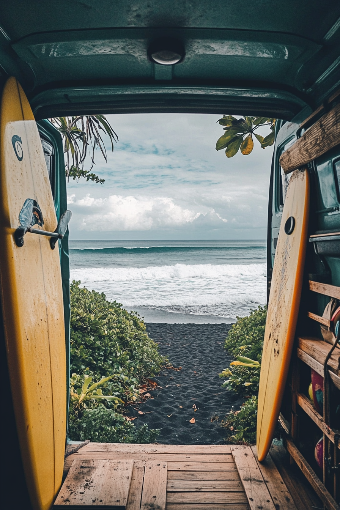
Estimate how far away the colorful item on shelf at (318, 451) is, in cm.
178.0
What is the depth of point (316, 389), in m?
1.764
